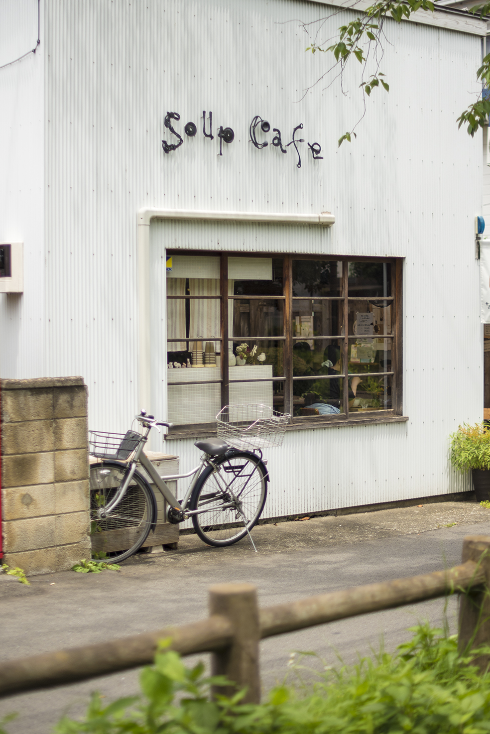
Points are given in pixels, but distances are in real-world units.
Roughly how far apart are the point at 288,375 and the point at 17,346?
295 cm

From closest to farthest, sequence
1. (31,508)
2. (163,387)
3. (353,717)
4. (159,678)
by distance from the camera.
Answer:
(159,678) → (353,717) → (31,508) → (163,387)

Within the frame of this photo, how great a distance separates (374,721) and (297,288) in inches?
270

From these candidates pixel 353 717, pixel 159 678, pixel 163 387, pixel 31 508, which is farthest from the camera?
pixel 163 387

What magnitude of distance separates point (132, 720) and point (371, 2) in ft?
30.0

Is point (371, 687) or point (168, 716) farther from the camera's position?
point (371, 687)

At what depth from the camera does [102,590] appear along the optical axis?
278 inches

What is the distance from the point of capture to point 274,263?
388 inches

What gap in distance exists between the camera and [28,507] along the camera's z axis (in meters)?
7.36

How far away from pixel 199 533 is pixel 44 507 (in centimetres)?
163

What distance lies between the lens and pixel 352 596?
339 cm

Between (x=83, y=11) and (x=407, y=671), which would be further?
(x=83, y=11)

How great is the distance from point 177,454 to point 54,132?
3.28m

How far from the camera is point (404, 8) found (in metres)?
7.78

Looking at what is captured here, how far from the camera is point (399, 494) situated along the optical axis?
10810mm

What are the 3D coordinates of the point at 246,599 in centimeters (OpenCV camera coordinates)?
(0, 77, 306)

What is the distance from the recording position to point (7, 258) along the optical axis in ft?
27.9

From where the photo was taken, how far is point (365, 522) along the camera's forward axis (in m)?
9.99

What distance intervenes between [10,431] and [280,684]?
3981mm

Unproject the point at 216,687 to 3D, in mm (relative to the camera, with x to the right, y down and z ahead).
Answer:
(-97, 1100, 3179)

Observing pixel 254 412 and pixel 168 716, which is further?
pixel 254 412

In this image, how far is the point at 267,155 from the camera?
969 centimetres

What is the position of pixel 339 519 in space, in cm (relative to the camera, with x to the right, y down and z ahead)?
(104, 167, 1008)
